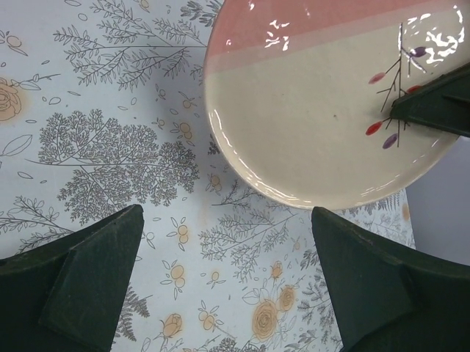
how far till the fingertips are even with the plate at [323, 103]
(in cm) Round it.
~11 cm
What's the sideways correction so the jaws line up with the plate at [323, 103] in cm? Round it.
right 7 cm
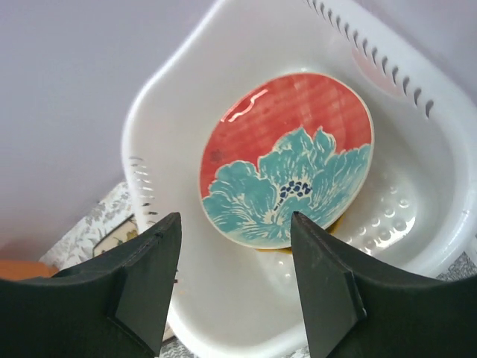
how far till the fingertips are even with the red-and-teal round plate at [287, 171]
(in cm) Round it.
~14 cm
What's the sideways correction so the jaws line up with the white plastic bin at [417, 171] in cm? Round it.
right 19 cm
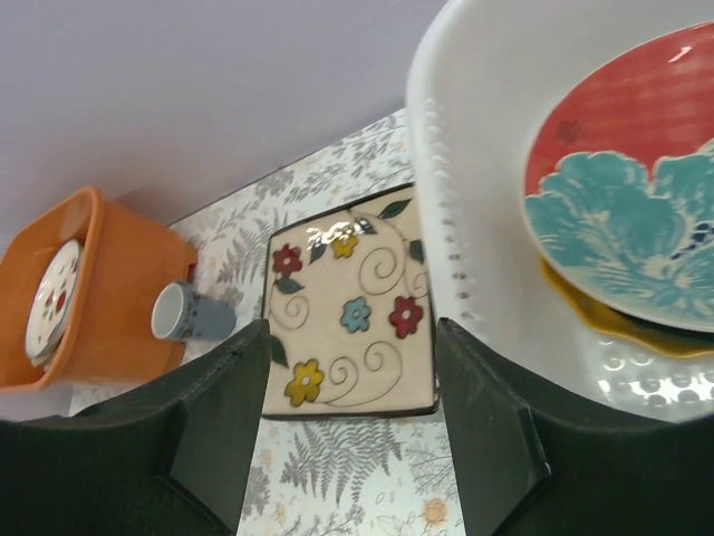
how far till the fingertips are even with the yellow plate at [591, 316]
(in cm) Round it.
~10 cm
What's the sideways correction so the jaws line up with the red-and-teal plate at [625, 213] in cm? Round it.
right 18 cm
